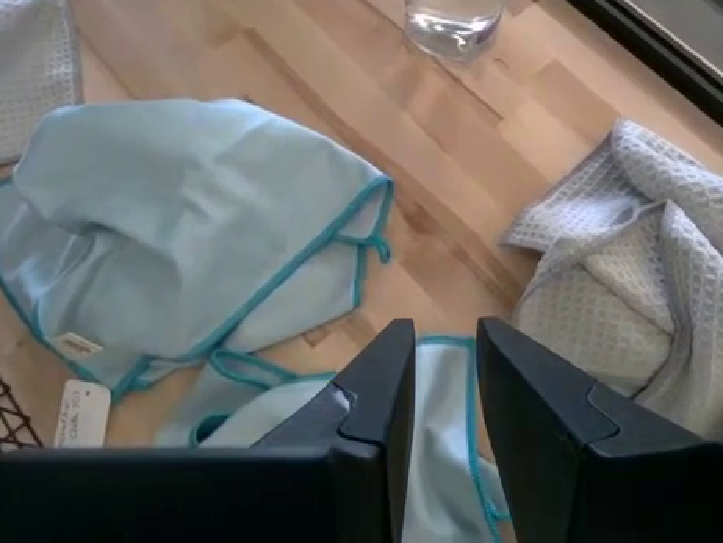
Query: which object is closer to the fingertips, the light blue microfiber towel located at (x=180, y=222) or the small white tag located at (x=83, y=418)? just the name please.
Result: light blue microfiber towel
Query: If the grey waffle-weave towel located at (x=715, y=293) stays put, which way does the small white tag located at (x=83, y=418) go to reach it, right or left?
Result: right
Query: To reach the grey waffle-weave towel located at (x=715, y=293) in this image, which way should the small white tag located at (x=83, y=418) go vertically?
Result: up
